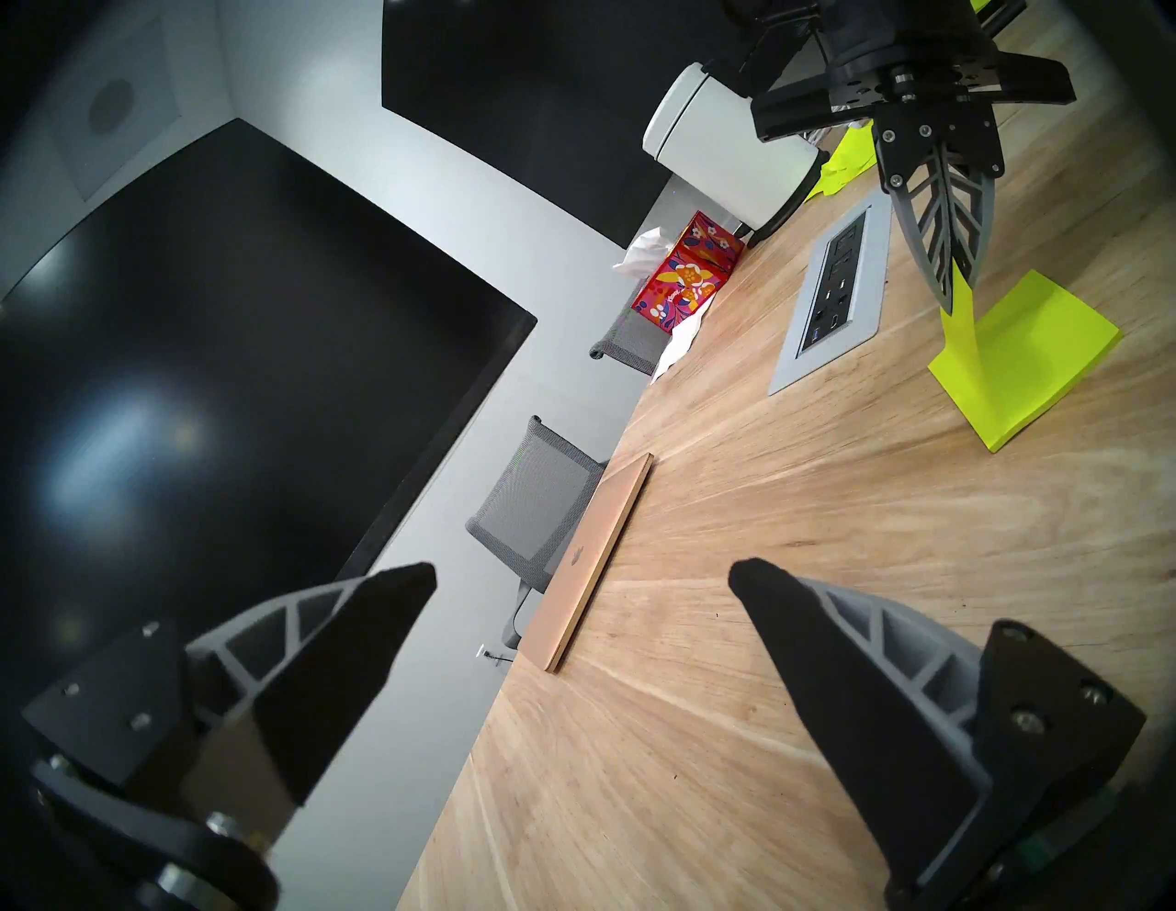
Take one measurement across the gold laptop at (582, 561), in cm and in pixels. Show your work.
True size ≈ 30.7 cm
Opposite edges: (534, 663), (630, 462)
Size in the image = sqrt((630 - 534)^2 + (663 - 462)^2) = 223 px
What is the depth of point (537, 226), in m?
2.374
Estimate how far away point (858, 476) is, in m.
0.242
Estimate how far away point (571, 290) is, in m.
2.476
